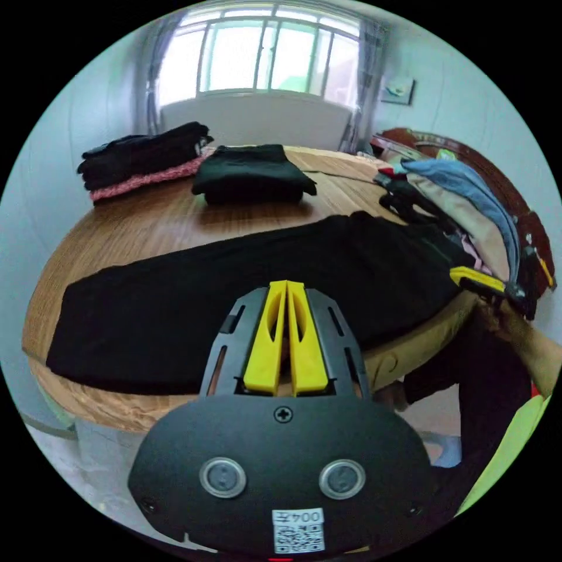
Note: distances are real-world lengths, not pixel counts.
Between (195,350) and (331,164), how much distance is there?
1652 millimetres

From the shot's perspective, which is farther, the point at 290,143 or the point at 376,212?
the point at 290,143

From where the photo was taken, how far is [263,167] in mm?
576

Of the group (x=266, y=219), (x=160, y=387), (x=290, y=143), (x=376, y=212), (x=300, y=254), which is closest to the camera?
(x=160, y=387)

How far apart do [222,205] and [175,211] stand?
191mm

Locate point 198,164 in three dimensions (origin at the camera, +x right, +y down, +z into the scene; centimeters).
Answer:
(-44.9, -65.2, 67.3)

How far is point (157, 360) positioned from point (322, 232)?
18.67 inches

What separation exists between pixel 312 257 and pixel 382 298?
185 millimetres

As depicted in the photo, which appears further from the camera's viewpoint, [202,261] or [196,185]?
[196,185]

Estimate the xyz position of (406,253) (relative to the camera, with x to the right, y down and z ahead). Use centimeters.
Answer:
(39.8, -10.6, 43.6)

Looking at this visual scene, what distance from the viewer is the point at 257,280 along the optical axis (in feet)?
1.10

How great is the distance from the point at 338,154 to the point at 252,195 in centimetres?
203.2

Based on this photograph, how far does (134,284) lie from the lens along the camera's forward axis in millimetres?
302

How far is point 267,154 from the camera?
0.65 meters

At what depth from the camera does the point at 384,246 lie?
429 mm

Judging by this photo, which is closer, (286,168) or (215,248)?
(215,248)

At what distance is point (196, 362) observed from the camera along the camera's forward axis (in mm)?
229

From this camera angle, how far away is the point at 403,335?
11.57 inches

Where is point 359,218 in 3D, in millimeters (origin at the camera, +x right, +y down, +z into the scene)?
(254, -223, 480)

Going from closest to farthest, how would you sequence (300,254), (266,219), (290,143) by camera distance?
(300,254), (266,219), (290,143)

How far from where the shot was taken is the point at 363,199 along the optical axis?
74.1cm

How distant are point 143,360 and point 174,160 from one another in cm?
94.7

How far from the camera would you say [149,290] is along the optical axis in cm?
29.8
